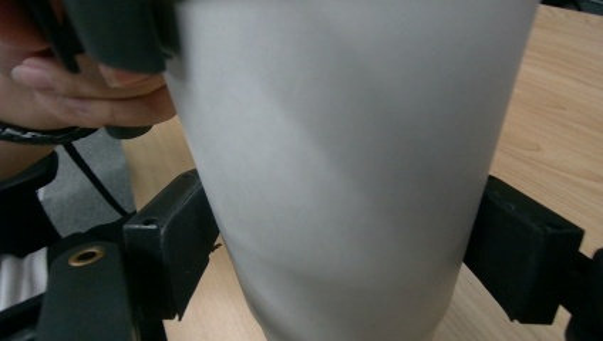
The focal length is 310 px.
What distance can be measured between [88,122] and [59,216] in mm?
1518

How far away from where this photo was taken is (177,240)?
2.76 inches

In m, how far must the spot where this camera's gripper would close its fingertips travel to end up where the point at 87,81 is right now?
0.11

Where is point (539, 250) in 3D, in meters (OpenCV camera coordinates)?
(0.049, 0.017, 0.063)

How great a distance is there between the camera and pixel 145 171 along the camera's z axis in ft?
1.24

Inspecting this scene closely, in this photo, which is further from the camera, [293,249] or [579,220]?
[579,220]

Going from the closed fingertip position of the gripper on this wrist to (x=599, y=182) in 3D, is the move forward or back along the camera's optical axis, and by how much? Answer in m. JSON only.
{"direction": "forward", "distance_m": 0.132}

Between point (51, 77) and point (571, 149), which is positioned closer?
point (51, 77)

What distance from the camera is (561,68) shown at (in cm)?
34.1

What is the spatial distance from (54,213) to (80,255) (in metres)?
1.65

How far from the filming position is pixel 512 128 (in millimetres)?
299

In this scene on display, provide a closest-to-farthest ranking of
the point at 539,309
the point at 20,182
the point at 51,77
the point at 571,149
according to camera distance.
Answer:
the point at 539,309 < the point at 51,77 < the point at 571,149 < the point at 20,182

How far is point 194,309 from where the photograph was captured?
0.806ft

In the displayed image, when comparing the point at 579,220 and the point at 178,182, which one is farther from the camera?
the point at 579,220

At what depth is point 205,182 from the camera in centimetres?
6.8

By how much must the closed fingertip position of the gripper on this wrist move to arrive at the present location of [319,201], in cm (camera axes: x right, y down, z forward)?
(-0.6, -0.1, -5.7)

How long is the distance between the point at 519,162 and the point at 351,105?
29.3 cm

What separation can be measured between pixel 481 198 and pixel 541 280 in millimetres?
20

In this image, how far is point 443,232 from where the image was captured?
0.210 feet

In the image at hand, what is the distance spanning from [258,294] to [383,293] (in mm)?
31

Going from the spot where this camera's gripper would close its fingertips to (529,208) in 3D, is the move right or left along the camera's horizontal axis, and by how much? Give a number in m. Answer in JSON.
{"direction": "right", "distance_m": 0.043}

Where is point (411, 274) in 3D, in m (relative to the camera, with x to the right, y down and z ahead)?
(0.024, 0.023, 0.067)

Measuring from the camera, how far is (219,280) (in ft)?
0.85

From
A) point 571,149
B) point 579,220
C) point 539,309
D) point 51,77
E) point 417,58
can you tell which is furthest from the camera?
point 571,149

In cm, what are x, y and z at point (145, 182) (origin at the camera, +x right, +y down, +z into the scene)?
(-18.3, 1.5, 36.3)

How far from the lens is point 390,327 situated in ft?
0.25
